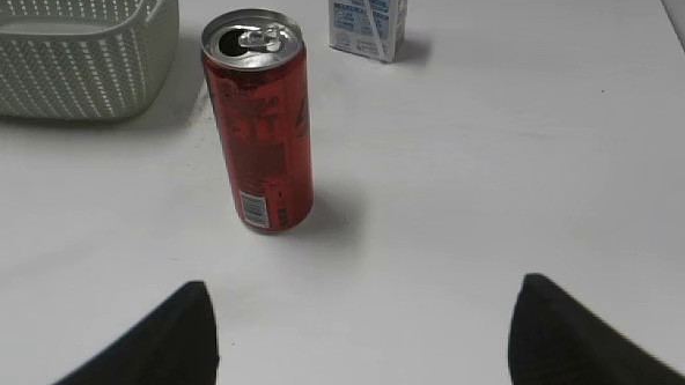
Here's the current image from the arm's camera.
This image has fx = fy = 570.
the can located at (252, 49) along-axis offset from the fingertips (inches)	8
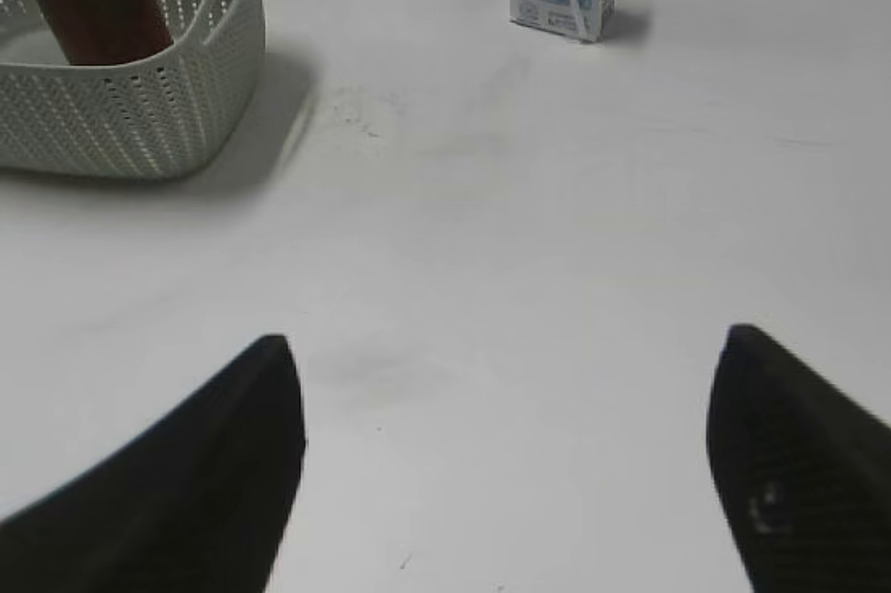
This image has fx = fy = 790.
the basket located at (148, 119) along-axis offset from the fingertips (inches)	11
